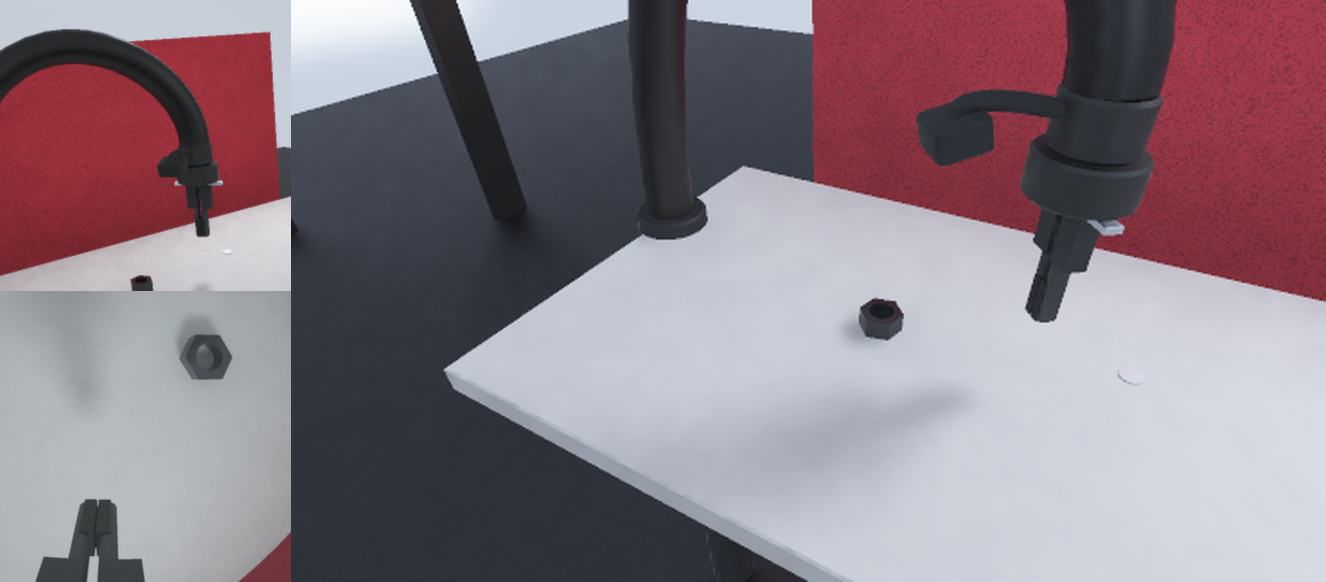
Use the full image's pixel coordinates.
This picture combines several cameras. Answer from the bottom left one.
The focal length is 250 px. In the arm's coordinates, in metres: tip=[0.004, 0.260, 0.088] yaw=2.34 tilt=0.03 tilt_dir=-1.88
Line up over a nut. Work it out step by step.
Nut: at (217, 353)
Where the gripper would land: (103, 471)
Gap right in the image ≈ 0.103 m
Gap up in the image ≈ 0.113 m
Image right, in the arm's axes = (cos(yaw), sin(yaw)) = (cos(2.34), sin(2.34)) = (-0.696, 0.718)
Image up, in the arm's axes = (-sin(yaw), cos(yaw)) = (-0.718, -0.696)
Move = gap right × image right + gap up × image up = 0.103 × (-0.696, 0.718) + 0.113 × (-0.718, -0.696) = (-0.153, -0.005) m
New position = tip + move = (0.004, 0.260) + (-0.153, -0.005) = (-0.149, 0.255) m
Distance to move = √((-0.153)² + (-0.005)²) = 0.153 m
Lined up already (within 0.02 m)? 0.153 ≥ 0.02, so no
